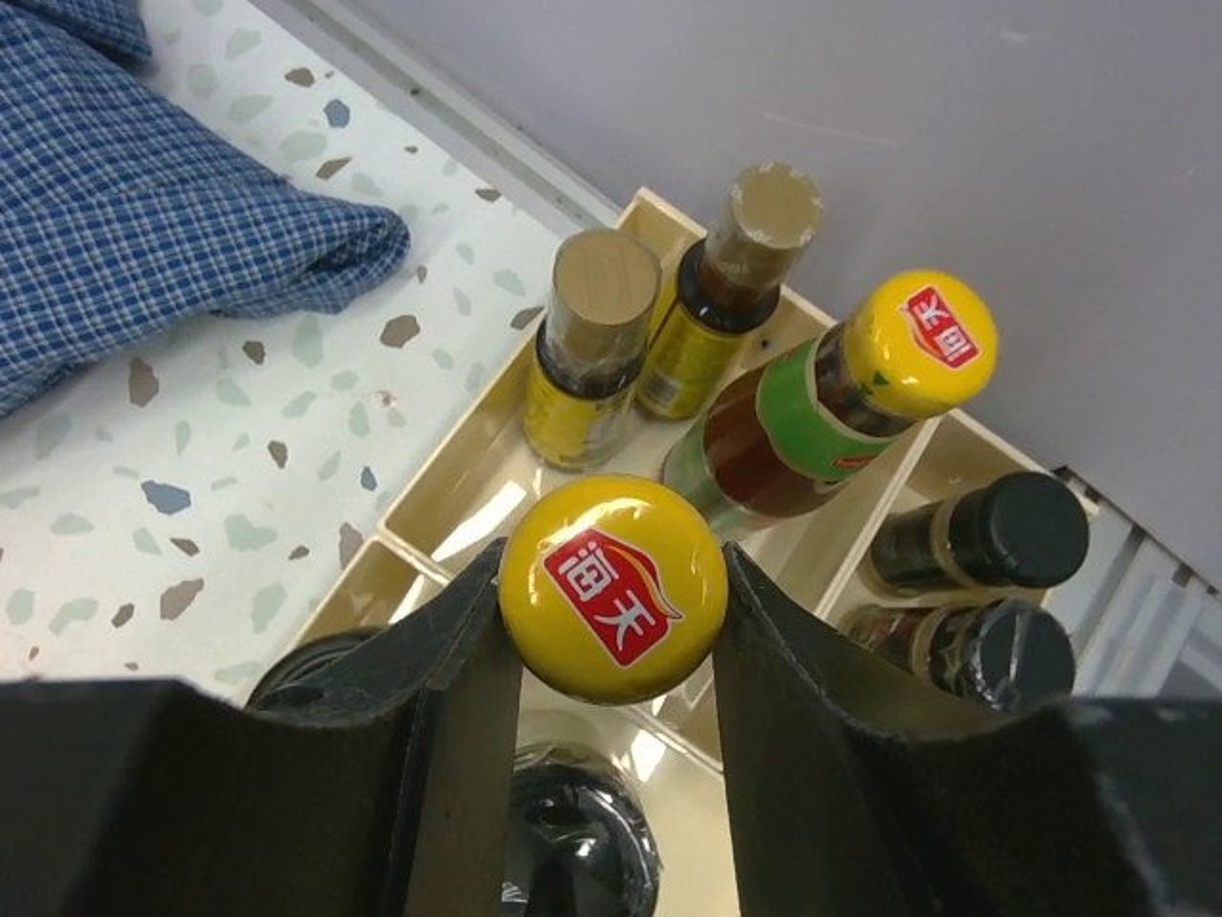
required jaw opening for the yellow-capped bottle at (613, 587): 35 mm.
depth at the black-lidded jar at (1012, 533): 252 mm.
